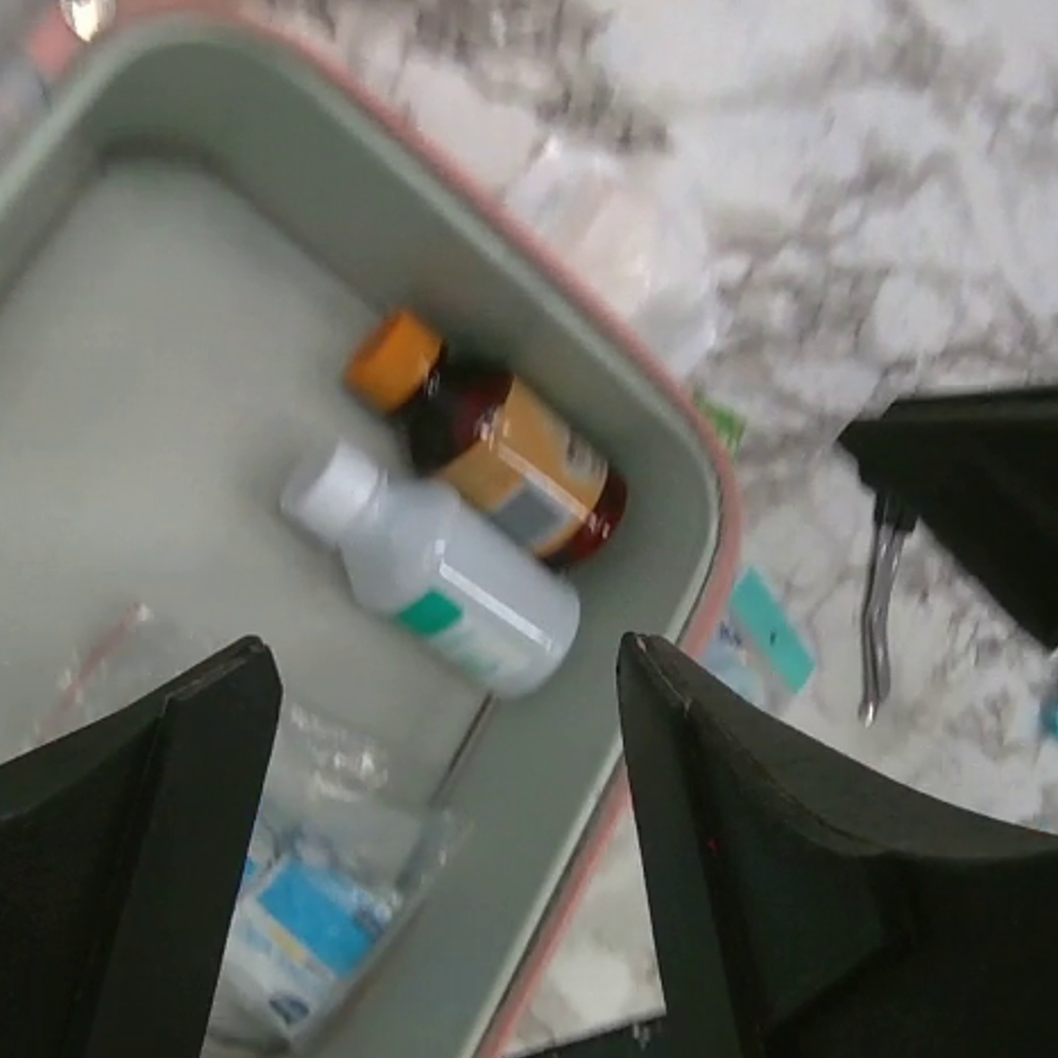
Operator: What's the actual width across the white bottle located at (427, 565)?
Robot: 42 millimetres
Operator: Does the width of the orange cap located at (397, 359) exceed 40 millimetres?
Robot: no
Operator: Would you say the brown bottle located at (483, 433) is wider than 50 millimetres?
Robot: no
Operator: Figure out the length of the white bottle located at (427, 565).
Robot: 103 millimetres
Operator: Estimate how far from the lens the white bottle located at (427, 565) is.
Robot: 267 millimetres
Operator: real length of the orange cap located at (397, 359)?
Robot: 29 millimetres
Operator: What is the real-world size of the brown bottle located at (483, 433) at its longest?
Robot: 101 millimetres
